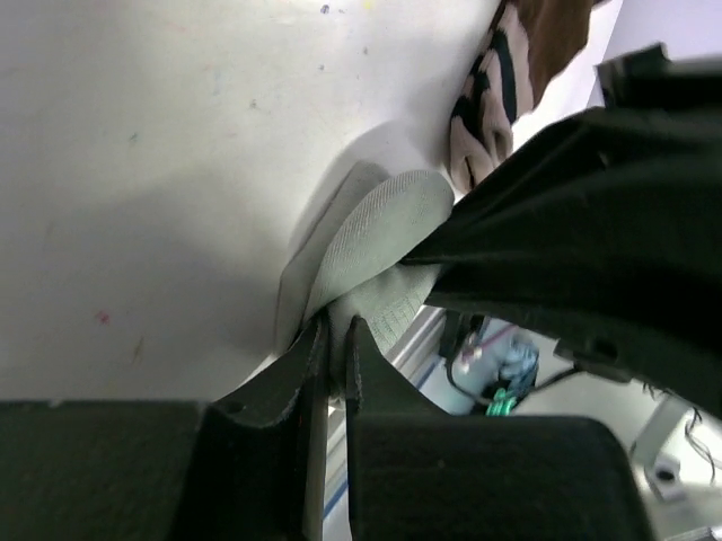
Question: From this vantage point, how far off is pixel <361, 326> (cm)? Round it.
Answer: About 13 cm

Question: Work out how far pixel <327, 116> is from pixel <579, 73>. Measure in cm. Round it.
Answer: About 37 cm

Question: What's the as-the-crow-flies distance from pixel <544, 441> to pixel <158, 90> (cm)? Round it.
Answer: About 8 cm

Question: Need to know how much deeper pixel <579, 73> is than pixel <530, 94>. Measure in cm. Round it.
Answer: About 16 cm

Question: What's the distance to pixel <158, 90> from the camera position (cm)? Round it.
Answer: About 8 cm

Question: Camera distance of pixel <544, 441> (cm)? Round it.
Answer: About 3 cm

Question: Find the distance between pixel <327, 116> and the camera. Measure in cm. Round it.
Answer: About 12 cm

